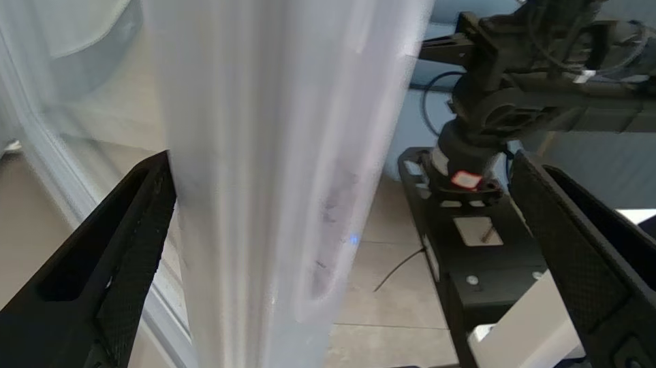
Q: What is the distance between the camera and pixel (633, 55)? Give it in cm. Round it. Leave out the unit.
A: 53
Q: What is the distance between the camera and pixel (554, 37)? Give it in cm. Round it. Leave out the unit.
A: 50
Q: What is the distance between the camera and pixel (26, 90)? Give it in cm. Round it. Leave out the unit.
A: 38
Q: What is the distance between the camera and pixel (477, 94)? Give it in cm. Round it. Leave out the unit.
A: 55
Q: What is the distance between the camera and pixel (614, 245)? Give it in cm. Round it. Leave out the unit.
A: 9
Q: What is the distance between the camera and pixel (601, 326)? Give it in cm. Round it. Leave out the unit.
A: 9
